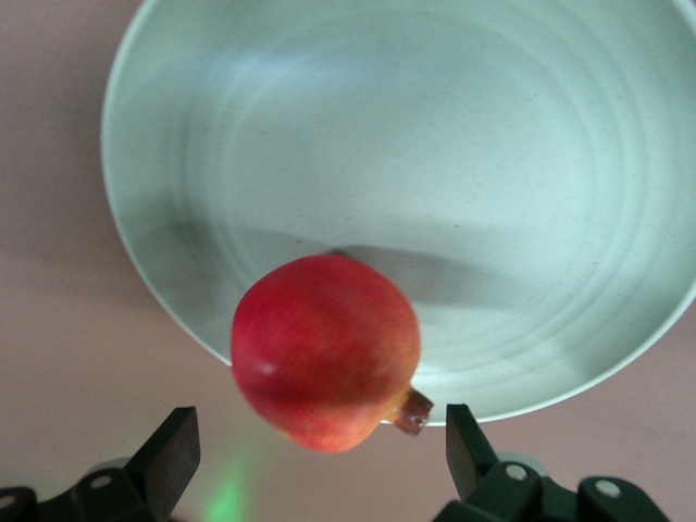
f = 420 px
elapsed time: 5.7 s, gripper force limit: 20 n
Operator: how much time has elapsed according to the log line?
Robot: the elapsed time is 5.7 s.
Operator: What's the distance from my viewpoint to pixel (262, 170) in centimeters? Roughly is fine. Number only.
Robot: 17
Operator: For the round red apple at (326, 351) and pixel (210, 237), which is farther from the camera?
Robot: pixel (210, 237)
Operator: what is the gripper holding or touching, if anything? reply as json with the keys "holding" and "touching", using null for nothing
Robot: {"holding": null, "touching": null}
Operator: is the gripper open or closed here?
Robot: the gripper is open, with its two black fingers spread apart.
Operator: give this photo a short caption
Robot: red pomegranate by a pale green dish
